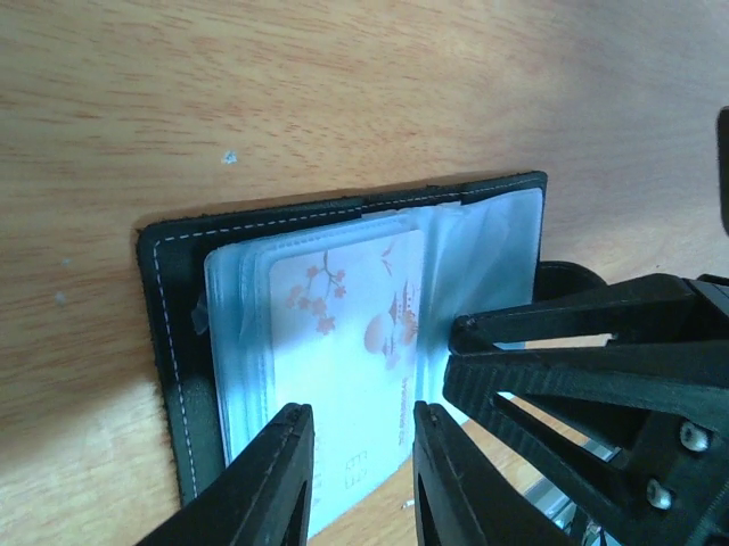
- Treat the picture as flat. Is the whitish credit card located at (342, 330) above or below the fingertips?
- above
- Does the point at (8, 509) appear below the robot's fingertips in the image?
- yes
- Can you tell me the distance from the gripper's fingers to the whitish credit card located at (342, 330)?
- 0.032 metres
